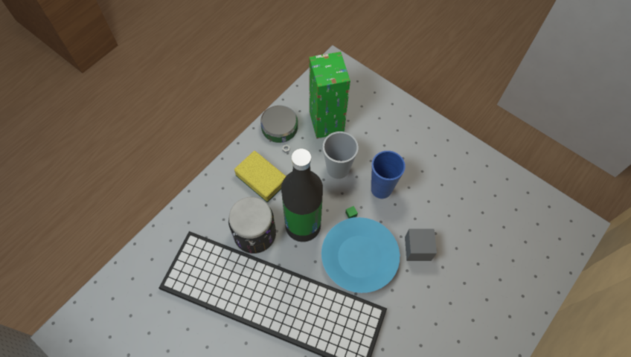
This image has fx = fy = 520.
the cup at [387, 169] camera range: 111.4 centimetres
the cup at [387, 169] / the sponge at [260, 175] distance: 27.3 centimetres
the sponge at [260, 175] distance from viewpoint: 112.2 centimetres
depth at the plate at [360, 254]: 107.5 centimetres
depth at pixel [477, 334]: 101.1 centimetres
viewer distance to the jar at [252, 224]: 99.8 centimetres
